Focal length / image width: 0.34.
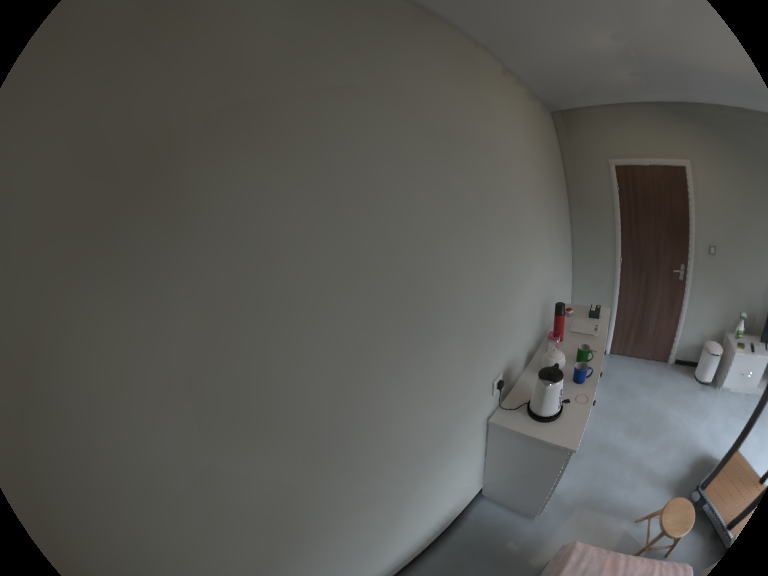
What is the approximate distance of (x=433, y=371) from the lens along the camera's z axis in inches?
28.60

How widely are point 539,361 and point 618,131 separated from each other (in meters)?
2.244

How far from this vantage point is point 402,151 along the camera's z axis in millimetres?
577

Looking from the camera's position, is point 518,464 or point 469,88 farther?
point 518,464

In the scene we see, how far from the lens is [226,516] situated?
1.102ft

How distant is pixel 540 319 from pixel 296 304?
61.09 inches

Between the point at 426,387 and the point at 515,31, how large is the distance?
1.595 m

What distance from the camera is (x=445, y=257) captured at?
71.4cm

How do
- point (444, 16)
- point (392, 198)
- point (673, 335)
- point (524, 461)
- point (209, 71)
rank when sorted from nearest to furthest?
point (209, 71)
point (392, 198)
point (444, 16)
point (524, 461)
point (673, 335)

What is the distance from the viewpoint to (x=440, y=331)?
72.8 cm

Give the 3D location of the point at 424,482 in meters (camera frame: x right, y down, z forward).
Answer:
(0.153, 0.736, 0.789)

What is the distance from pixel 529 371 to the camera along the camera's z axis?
4.183 feet

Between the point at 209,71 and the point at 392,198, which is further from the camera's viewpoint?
the point at 392,198

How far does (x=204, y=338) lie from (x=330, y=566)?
921 mm

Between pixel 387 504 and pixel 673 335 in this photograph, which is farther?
pixel 673 335

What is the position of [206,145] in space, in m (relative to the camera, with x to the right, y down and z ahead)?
(-0.284, -0.228, 0.306)

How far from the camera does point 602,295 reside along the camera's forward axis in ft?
6.734

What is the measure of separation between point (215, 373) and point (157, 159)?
35.7 cm

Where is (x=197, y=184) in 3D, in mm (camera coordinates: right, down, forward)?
(-289, -160, 310)

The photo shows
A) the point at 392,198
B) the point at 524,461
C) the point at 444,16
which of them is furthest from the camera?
the point at 524,461

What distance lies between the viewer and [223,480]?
346mm

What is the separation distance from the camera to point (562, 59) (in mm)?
854

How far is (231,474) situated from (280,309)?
0.358 m
